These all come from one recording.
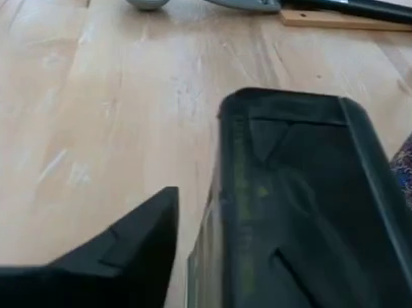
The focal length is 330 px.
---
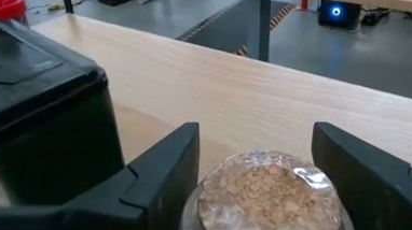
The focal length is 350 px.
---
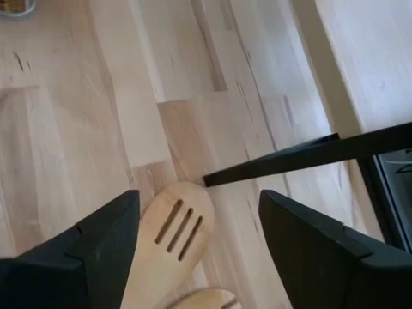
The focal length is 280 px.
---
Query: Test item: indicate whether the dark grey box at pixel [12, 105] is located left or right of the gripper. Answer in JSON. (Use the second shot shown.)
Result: {"estimate": "left"}
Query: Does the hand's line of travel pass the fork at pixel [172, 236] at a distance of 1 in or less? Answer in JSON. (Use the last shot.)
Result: {"estimate": false}
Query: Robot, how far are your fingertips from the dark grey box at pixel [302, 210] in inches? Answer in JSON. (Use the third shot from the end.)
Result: {"estimate_in": 2.3}
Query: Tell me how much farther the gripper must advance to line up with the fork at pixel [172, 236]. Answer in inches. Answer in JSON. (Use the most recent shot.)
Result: {"estimate_in": 3.7}
